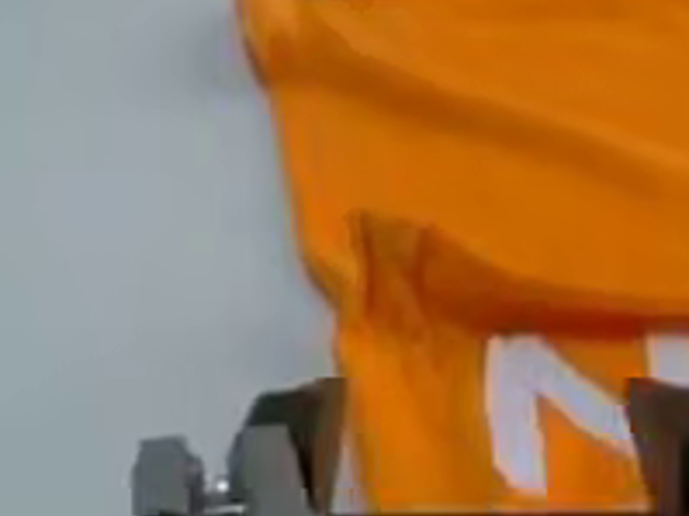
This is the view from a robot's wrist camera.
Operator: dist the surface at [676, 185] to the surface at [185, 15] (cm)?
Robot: 23.3
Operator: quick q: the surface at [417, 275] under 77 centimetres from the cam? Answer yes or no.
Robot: yes
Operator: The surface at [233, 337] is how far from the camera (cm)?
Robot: 33.9
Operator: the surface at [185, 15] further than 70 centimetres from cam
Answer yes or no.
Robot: no
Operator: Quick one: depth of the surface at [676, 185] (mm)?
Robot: 370
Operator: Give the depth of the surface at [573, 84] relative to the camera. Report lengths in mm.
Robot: 426
